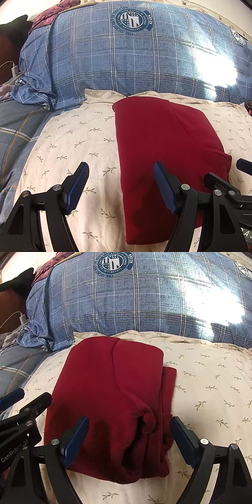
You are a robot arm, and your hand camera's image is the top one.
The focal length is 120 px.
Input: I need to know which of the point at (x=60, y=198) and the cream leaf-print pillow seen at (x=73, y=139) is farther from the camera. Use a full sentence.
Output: Of the point at (x=60, y=198) and the cream leaf-print pillow seen at (x=73, y=139), the one with the larger depth is the cream leaf-print pillow seen at (x=73, y=139).
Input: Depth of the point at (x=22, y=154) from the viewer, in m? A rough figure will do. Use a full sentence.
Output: The depth of the point at (x=22, y=154) is 0.25 meters.
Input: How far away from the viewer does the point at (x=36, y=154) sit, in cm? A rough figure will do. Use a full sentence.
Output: The distance from the camera to the point at (x=36, y=154) is 24 centimeters.
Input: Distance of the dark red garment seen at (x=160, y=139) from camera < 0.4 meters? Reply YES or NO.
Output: YES
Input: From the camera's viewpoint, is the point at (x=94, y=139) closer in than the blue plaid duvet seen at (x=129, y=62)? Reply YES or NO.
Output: YES
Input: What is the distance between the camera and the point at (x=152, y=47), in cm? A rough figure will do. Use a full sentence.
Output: The z-distance from the camera to the point at (x=152, y=47) is 36 centimeters.
